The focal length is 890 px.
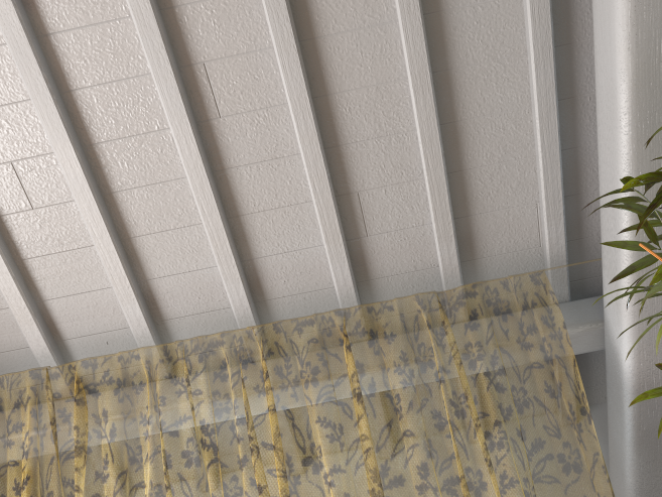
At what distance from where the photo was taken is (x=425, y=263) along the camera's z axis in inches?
142

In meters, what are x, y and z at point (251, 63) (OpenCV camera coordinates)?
(-0.27, -0.64, 3.15)

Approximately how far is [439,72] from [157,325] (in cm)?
155

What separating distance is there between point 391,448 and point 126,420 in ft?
11.5

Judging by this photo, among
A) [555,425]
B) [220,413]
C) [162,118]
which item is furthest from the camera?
[220,413]

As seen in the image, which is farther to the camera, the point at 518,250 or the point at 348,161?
the point at 518,250

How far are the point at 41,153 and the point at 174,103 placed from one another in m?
0.55

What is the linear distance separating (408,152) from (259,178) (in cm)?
57

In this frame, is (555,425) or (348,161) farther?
(555,425)

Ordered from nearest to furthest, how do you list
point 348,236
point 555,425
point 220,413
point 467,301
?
point 348,236 < point 555,425 < point 467,301 < point 220,413

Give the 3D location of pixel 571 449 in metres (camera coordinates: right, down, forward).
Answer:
(2.71, 2.25, 9.87)

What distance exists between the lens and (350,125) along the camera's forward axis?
328 centimetres

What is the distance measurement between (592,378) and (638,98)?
1.71 m

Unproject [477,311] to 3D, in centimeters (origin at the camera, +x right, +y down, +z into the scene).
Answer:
(176, 75, 1070)

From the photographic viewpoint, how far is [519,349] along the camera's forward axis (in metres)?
10.2

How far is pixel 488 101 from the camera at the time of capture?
326cm

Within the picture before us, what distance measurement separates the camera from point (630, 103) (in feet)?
8.71

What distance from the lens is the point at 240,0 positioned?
303 cm

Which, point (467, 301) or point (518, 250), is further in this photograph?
point (467, 301)

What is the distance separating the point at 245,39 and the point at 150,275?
1048 mm

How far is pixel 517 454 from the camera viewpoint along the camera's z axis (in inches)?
394

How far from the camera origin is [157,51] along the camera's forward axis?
3047 millimetres

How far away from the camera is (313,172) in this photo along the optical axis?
130 inches
